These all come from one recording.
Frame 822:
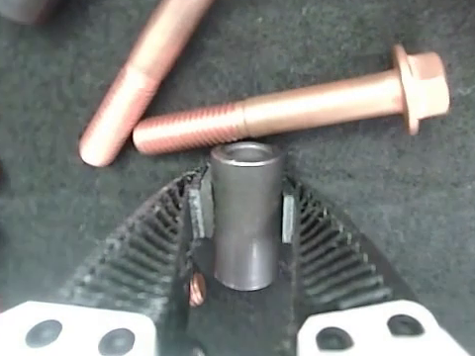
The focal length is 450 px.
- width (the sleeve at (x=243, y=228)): 1.6 centimetres
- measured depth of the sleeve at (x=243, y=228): 11.2 centimetres
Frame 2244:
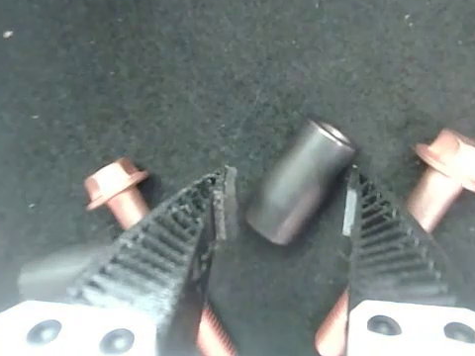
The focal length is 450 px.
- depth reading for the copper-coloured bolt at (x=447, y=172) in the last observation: 11.2 centimetres
